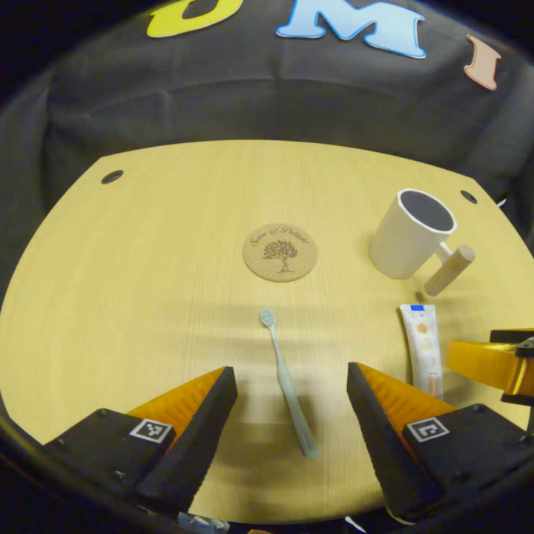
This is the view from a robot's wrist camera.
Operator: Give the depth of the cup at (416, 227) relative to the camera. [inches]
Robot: 8.4 in
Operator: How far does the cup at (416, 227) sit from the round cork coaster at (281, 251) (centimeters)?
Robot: 16.1 cm
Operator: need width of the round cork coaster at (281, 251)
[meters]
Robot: 0.092 m
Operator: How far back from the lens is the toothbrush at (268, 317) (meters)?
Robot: 0.238 m
